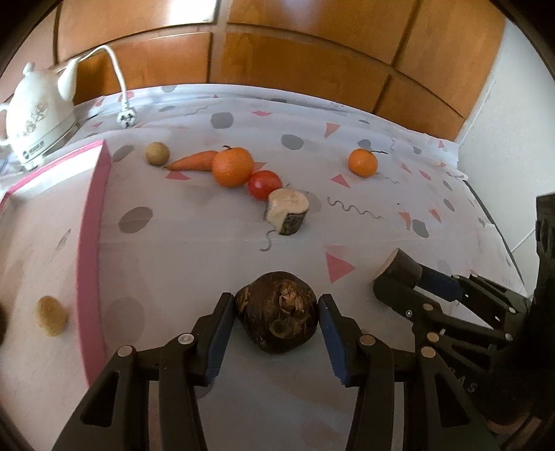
Which is closer: point (373, 175), the small round brownish fruit at (157, 152)? Answer: the small round brownish fruit at (157, 152)
From the camera, how far is the pink-edged box at (92, 243)? Answer: 0.110 m
Please report the distance between the lens and the tomato at (264, 184). Answer: 0.172 m
